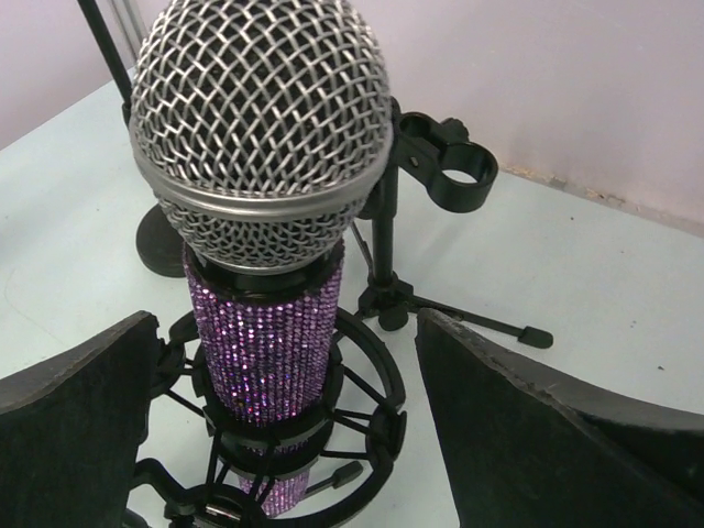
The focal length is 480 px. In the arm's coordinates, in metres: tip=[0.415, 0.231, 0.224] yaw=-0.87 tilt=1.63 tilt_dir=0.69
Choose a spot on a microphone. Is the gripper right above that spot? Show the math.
Microphone: pixel (262, 127)
Where the gripper would land: (286, 320)
Offset right in the picture ≈ 0.008 m, after correcting for the viewing angle (in raw pixels, the point is left of the landing spot)
Offset up in the picture ≈ -0.016 m, after correcting for the viewing angle (in raw pixels, the point is above the landing spot)
Picture right, in the arm's axes = (cos(yaw), sin(yaw)) = (cos(-0.87), sin(-0.87)) = (0.645, -0.764)
Picture up, in the arm's axes = (-sin(yaw), cos(yaw)) = (0.764, 0.645)
Move = offset right × picture right + offset up × picture up = 0.008 × (0.645, -0.764) + (-0.016) × (0.764, 0.645) = (-0.007, -0.016) m
New position = tip + move = (0.415, 0.231) + (-0.007, -0.016) = (0.408, 0.215) m
Length of the move = √((-0.007)² + (-0.016)²) = 0.017 m
Lined up (within 0.02 m)? 0.017 < 0.02, so yes
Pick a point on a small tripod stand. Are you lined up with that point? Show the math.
Small tripod stand: pixel (433, 149)
Where the gripper would land: (286, 320)
Offset right in the picture ≈ 0.067 m
Offset up in the picture ≈ 0.102 m
Picture right, in the arm's axes = (cos(yaw), sin(yaw)) = (cos(-0.87), sin(-0.87)) = (0.645, -0.764)
Picture up, in the arm's axes = (-sin(yaw), cos(yaw)) = (0.764, 0.645)
Move = offset right × picture right + offset up × picture up = 0.067 × (0.645, -0.764) + 0.102 × (0.764, 0.645) = (0.121, 0.015) m
New position = tip + move = (0.415, 0.231) + (0.121, 0.015) = (0.536, 0.246) m
Length of the move = √(0.121² + 0.015²) = 0.122 m
Lined up (within 0.02 m)? 0.122 ≥ 0.02, so no
